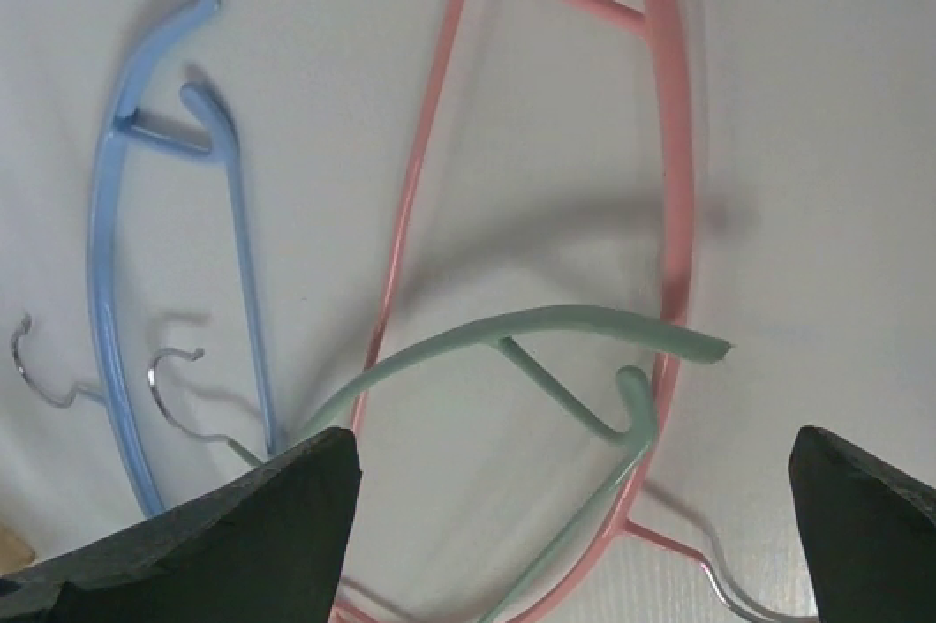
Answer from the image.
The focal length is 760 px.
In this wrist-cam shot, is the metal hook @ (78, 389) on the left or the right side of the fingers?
left

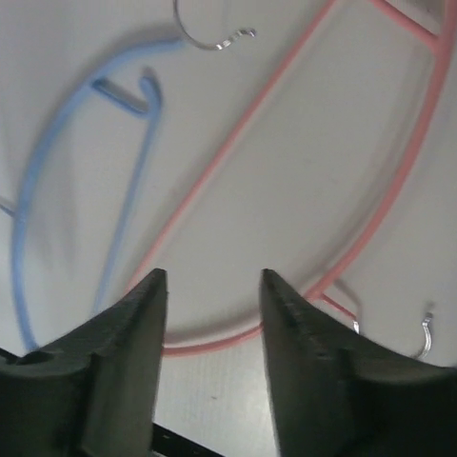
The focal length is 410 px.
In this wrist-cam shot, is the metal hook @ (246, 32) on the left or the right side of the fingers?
right

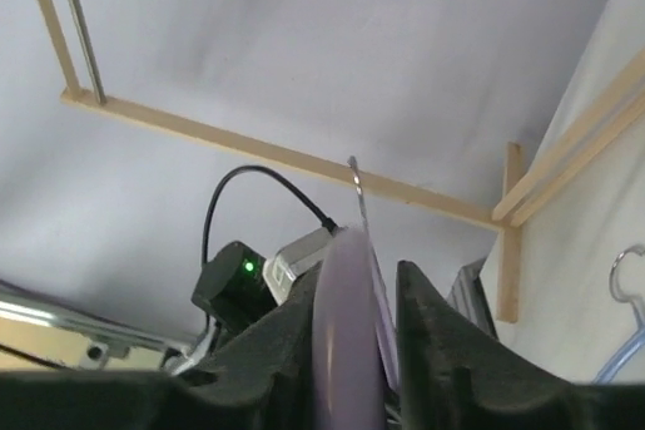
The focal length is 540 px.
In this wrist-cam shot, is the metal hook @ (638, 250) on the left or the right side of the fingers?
right

